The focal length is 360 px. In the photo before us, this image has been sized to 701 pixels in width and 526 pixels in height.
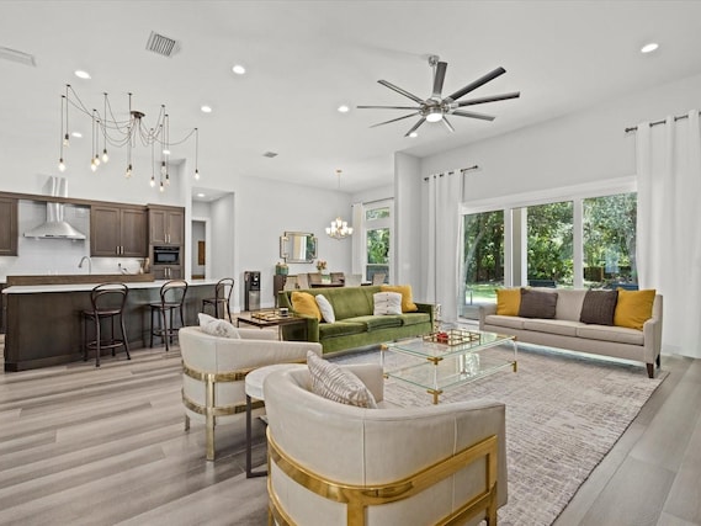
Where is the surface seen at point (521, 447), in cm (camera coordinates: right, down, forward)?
(114, 123, 241)

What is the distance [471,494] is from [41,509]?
6.87 ft

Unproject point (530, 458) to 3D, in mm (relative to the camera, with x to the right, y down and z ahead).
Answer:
(1130, 1232, 2272)

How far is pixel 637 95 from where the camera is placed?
16.5 ft

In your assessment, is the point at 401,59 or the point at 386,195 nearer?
the point at 401,59

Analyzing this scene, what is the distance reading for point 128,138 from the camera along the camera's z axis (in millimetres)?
6405

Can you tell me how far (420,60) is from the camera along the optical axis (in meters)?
4.14

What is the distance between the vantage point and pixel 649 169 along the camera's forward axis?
4.90m

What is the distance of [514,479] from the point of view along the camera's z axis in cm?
205

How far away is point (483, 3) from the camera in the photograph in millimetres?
3251

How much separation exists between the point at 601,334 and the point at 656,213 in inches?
80.3

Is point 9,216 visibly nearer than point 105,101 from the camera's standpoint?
No

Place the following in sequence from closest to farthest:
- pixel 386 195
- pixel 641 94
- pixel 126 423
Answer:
1. pixel 126 423
2. pixel 641 94
3. pixel 386 195

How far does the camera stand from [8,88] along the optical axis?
15.5 ft

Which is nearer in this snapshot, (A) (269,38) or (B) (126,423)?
(B) (126,423)

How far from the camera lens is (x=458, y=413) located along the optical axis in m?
1.29

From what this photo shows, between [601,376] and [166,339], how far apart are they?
543 centimetres

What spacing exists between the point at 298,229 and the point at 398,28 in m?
7.05

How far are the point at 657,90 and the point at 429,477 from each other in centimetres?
614

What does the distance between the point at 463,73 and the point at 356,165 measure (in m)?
4.14

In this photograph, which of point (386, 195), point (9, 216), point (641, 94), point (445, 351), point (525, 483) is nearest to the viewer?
point (525, 483)

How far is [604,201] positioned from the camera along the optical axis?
18.1ft

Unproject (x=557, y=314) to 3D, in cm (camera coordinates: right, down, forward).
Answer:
(287, 72, 501)
